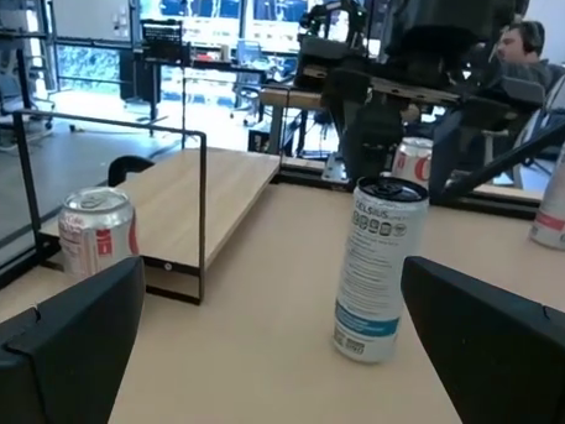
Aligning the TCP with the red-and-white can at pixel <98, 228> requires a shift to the left.
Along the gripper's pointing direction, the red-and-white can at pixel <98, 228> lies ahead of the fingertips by 8.9 in.
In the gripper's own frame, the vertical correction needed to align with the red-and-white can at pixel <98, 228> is 3.3 in down.
